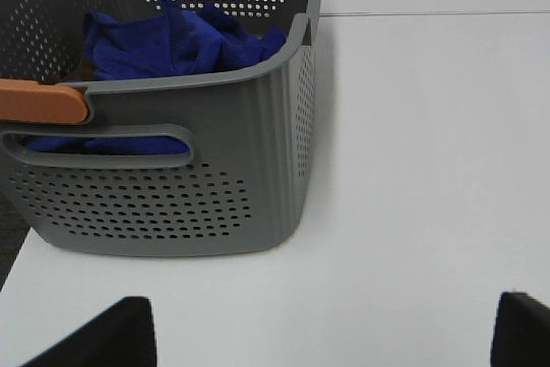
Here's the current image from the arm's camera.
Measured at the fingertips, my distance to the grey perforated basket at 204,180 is 24.6 cm.
